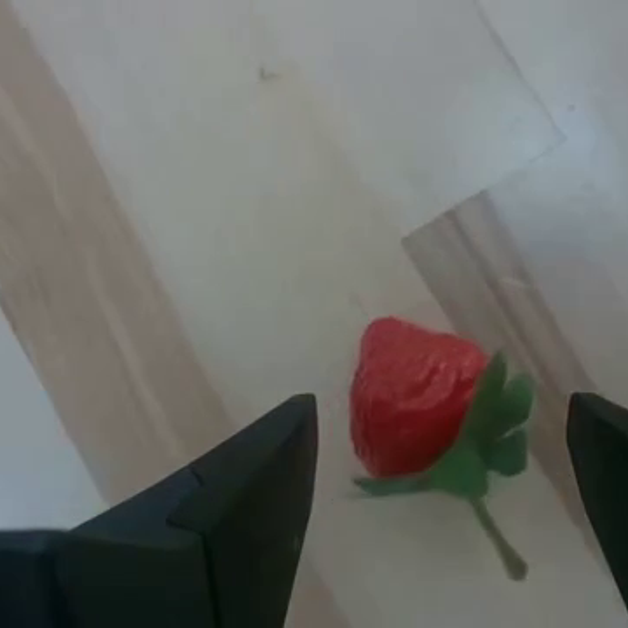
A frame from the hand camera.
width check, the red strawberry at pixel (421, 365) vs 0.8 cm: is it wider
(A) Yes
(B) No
A
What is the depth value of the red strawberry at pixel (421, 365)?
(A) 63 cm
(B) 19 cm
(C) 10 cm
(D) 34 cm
C
